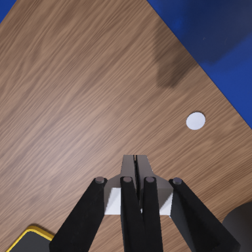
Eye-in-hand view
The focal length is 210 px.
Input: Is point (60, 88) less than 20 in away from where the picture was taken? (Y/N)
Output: Y.
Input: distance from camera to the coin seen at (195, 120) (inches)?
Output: Roughly 8.4 in.
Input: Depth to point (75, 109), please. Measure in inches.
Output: Roughly 8.3 in.
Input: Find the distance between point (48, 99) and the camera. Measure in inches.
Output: Roughly 8.1 in.
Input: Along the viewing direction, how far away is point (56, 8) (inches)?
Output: Roughly 6.9 in.
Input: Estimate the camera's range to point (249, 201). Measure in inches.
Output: Roughly 10.1 in.
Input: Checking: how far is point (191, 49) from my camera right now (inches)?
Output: Roughly 7.5 in.
